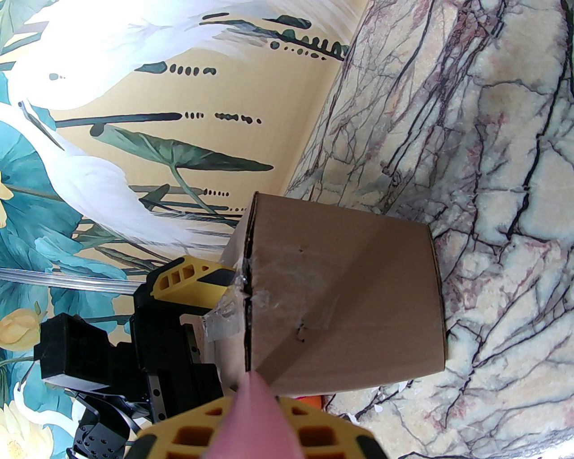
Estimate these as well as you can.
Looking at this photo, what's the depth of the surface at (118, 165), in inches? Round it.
21 in, roughly.
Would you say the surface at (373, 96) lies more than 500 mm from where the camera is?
no
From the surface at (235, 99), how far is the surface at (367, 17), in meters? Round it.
Just about 0.25 m.
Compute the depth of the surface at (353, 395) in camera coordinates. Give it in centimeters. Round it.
I'd say 32 cm.
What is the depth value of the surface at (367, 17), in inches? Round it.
Estimated at 12 in.
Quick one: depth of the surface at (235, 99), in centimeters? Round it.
Around 46 cm.
